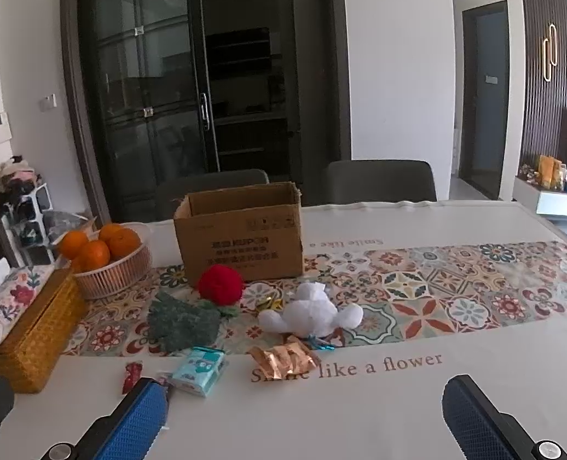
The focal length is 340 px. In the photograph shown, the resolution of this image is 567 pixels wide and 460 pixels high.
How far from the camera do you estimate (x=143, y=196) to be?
196.3cm

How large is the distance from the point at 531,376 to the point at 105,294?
0.80 m

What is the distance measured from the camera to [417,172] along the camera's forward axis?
3.395 feet

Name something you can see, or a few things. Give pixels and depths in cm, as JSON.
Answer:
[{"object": "green knitted cloth", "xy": [184, 324], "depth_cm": 50.6}, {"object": "crumpled gold wrapper", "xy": [285, 360], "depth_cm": 42.4}, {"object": "white plush toy", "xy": [312, 316], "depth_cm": 47.2}, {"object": "open cardboard box", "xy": [241, 237], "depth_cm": 60.7}, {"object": "tissue pack", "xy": [200, 371], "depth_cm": 41.4}, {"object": "red pom-pom ball", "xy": [220, 283], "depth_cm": 55.1}]

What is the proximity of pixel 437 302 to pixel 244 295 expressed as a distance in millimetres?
349

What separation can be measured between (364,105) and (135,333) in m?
1.53

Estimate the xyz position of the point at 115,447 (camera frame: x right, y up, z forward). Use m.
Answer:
(-0.047, -0.057, 0.069)

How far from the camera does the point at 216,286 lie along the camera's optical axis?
54.8cm

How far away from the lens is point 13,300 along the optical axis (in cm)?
43.3

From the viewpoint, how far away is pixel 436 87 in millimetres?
1575

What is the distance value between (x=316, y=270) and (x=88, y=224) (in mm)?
1718

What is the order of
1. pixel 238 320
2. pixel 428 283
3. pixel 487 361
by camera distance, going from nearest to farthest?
pixel 487 361
pixel 238 320
pixel 428 283

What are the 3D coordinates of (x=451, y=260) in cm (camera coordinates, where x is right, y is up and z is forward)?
(35.9, -5.7, 65.9)

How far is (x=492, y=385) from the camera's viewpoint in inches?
14.08

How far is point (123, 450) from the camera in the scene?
0.07 metres

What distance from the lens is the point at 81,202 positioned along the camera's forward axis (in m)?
1.85

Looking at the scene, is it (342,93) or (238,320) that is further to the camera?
(342,93)

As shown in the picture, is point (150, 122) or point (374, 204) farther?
point (150, 122)
